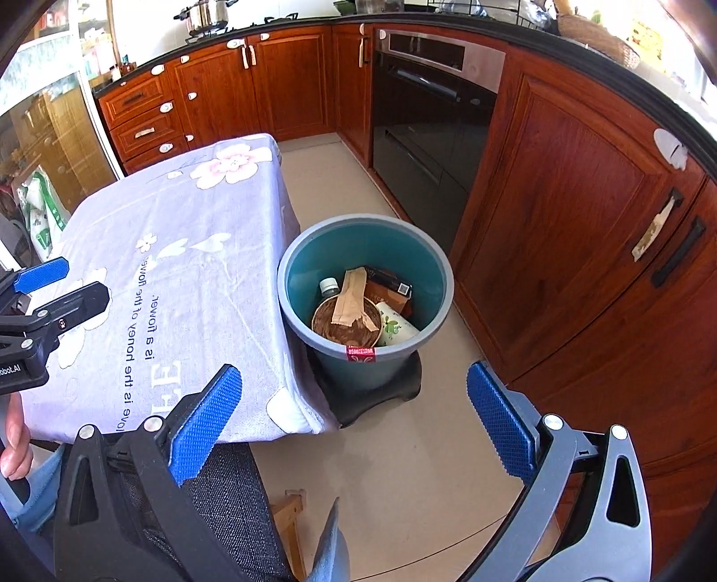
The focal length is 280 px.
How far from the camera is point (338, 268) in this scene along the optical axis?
482 mm

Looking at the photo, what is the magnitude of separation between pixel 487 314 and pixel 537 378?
0.200 meters

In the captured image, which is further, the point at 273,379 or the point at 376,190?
the point at 376,190

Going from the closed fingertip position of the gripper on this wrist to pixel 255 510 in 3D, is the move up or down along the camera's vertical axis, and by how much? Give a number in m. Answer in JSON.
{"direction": "down", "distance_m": 0.199}

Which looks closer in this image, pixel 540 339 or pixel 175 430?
pixel 175 430

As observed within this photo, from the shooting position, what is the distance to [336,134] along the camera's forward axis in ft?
4.540

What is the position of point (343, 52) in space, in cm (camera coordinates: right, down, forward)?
(-4.8, -102.4, 87.0)

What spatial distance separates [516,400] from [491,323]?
1.942 feet

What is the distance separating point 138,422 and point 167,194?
1.282 feet

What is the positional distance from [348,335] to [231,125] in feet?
4.434

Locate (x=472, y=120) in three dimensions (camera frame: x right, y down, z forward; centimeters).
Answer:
(23.3, -33.4, 43.7)

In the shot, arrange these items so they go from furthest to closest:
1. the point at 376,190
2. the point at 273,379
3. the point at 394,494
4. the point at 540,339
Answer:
the point at 376,190 → the point at 394,494 → the point at 540,339 → the point at 273,379

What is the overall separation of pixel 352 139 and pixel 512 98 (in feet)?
3.235

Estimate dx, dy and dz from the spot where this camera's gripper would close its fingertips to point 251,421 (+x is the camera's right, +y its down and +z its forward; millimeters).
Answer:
(-86, 73, 67)

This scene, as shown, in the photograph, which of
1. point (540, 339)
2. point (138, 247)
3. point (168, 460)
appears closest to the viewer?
point (168, 460)

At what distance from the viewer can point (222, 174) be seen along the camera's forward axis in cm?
41.8

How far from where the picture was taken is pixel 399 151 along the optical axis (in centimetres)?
79.6

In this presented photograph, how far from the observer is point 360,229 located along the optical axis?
430mm

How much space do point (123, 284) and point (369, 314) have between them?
1.150 ft

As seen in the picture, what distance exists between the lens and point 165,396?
20.2 centimetres

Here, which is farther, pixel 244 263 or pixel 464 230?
pixel 464 230

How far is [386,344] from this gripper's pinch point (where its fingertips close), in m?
0.276

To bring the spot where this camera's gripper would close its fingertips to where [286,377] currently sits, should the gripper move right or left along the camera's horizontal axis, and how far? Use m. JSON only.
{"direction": "left", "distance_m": 0.062}

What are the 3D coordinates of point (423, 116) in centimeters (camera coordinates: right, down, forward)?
(17.7, -44.3, 59.4)

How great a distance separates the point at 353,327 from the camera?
0.332 meters

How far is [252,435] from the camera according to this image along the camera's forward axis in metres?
0.189

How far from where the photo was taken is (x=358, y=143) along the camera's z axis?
111.2 centimetres
